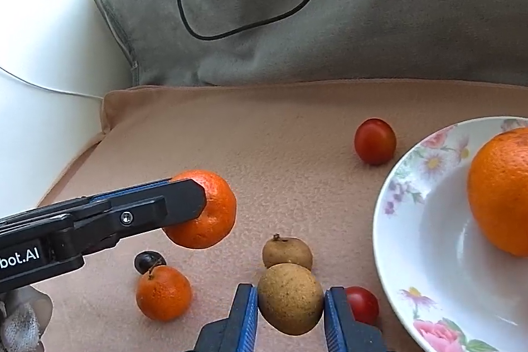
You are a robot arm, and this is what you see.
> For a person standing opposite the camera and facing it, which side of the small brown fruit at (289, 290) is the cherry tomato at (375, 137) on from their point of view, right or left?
left
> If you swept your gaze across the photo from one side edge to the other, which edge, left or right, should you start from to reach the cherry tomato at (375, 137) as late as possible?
left
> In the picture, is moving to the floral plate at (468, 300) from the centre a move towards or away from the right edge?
towards
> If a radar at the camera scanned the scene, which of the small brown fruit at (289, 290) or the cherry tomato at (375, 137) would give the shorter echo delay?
the small brown fruit
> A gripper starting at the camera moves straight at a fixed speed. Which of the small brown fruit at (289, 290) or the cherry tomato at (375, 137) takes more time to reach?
the cherry tomato
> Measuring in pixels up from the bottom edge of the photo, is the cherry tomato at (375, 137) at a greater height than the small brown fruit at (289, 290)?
yes
